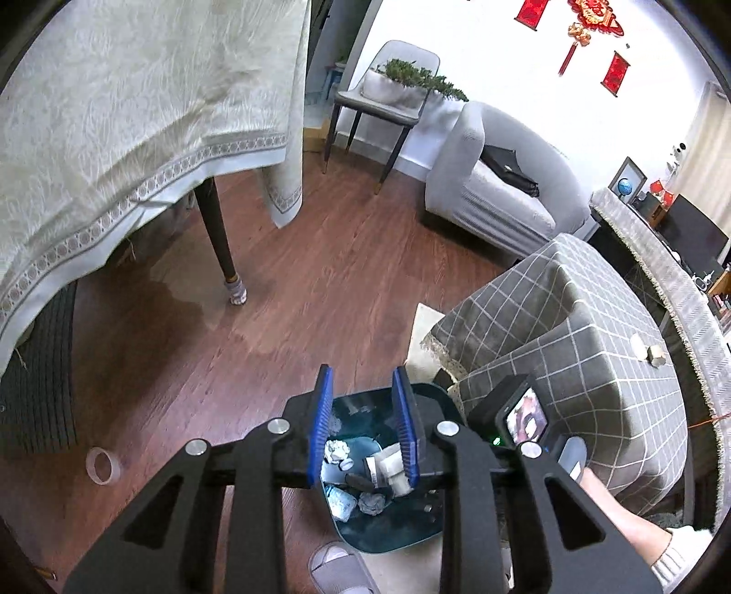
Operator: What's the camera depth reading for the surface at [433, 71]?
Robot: 110.7 centimeters
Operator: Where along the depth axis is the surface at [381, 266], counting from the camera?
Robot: 98.9 centimeters
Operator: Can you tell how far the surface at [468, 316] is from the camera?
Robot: 44.7 centimeters
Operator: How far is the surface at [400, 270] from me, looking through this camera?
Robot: 100.9 centimeters
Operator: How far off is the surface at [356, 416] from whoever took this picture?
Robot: 47.6 centimeters
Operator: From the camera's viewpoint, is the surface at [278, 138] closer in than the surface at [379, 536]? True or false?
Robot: true
